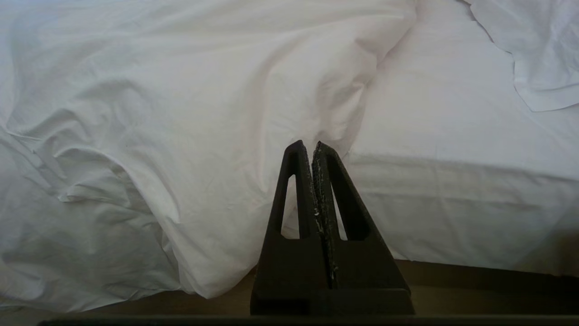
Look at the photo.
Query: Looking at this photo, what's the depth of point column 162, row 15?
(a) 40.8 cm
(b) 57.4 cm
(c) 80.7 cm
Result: (a) 40.8 cm
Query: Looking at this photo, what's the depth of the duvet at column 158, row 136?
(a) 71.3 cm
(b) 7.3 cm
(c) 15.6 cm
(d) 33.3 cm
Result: (d) 33.3 cm
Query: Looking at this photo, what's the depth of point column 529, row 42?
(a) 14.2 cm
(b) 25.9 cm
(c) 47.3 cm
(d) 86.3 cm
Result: (c) 47.3 cm
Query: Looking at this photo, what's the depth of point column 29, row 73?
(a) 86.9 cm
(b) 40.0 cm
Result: (b) 40.0 cm
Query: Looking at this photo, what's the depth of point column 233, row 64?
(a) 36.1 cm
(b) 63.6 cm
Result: (a) 36.1 cm
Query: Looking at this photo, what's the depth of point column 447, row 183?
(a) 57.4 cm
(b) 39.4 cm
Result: (b) 39.4 cm
